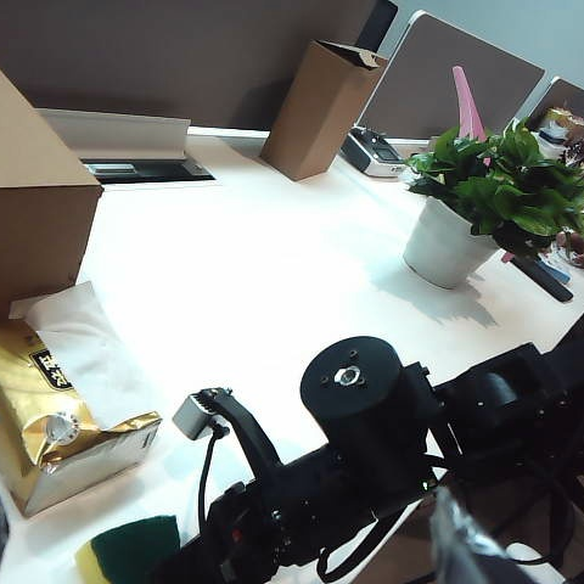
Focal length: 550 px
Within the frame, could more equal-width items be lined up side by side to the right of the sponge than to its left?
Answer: yes
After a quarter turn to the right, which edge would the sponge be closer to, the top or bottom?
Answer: top
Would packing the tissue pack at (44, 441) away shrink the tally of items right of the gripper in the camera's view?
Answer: no
